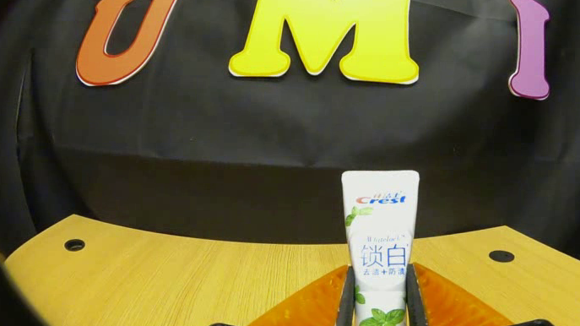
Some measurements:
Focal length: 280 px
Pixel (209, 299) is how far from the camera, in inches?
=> 12.5in
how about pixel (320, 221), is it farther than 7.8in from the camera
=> Yep
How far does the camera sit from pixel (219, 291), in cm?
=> 33.7cm
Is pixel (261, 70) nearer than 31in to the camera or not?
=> Yep
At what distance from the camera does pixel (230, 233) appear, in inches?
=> 19.4in
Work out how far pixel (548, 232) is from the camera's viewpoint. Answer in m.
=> 0.444m
